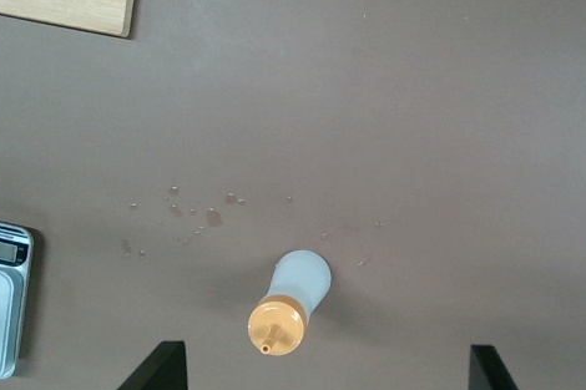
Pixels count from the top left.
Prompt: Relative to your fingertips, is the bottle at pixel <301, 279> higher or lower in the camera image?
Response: higher

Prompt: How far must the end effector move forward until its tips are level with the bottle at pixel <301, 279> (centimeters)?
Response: 35.3 centimetres

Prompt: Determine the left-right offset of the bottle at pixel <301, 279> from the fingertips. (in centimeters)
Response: left 5.4 centimetres

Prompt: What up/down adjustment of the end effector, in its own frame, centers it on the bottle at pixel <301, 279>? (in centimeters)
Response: down 9.1 centimetres

